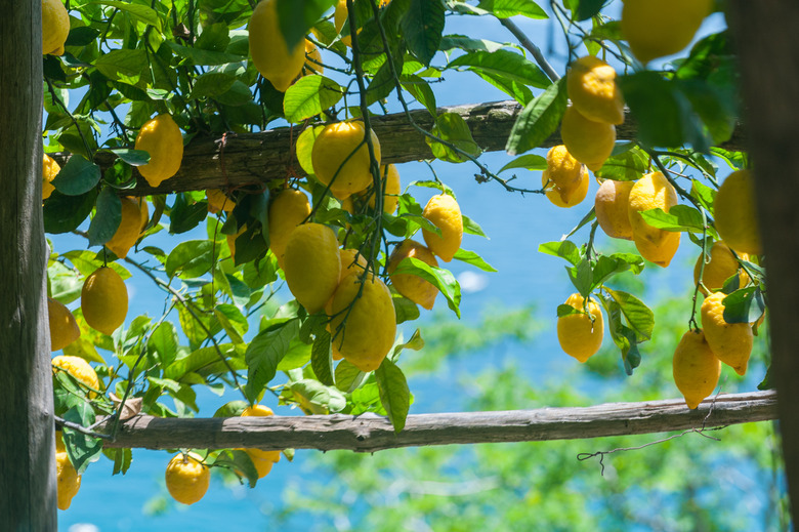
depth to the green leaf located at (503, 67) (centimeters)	129
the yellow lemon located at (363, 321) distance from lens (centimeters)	114
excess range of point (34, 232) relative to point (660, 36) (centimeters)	46
